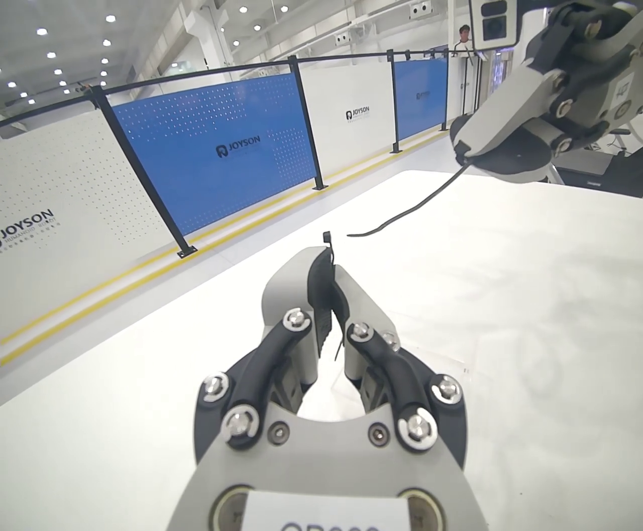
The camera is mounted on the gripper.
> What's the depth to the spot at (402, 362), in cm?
~7.9 centimeters
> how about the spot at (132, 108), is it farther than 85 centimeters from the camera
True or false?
true
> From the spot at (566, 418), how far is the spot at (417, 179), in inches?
~22.0 inches
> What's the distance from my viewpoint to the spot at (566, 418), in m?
~0.162 meters
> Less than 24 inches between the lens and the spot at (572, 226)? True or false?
true
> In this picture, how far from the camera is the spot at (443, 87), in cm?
~336.8 centimeters
